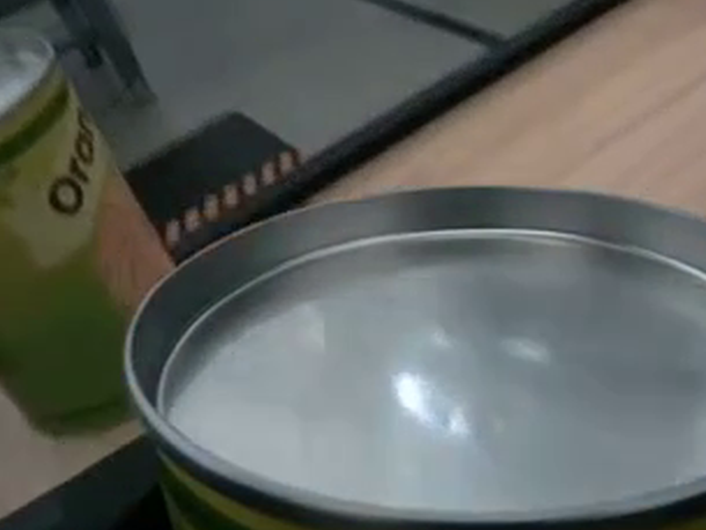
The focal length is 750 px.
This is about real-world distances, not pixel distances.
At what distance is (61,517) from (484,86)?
574 millimetres

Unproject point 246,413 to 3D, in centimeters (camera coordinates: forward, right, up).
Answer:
(8.3, -1.2, -1.7)

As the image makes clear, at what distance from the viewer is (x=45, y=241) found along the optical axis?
0.19 meters

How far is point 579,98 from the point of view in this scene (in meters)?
0.56

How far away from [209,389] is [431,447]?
1.07 inches

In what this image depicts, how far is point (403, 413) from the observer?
8.2 cm

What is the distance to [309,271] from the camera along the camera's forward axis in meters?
0.10

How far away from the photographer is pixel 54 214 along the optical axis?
189 mm

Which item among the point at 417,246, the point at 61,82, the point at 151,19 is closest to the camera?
the point at 417,246

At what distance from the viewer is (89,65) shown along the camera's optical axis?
3398 mm

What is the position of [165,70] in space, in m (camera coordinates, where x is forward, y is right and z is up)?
(3.189, -0.763, 0.794)

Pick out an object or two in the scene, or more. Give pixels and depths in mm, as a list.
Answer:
- pale shelf (5, 477): 226 mm

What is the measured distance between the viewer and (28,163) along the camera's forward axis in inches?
7.20

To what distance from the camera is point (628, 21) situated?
624 mm

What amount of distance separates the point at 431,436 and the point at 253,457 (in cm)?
1.9

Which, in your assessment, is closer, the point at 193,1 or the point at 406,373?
the point at 406,373

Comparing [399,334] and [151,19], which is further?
[151,19]
